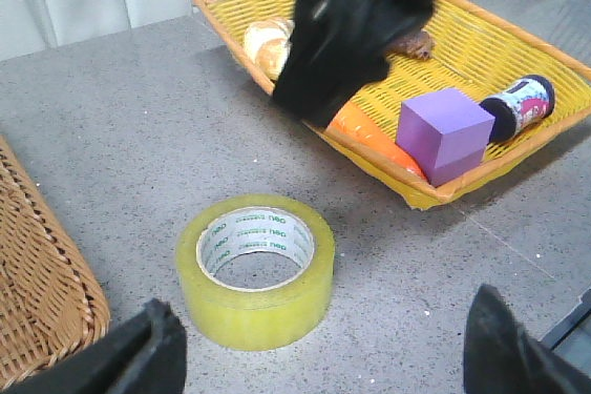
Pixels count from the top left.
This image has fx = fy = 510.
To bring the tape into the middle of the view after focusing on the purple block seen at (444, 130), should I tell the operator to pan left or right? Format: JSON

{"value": "left"}

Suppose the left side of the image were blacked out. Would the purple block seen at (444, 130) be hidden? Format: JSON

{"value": "no"}

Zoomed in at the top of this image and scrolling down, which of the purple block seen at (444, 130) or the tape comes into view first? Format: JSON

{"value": "the purple block"}

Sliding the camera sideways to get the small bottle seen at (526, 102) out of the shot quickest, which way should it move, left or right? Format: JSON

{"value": "left"}

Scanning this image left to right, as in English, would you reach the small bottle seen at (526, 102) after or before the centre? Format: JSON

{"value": "after"}

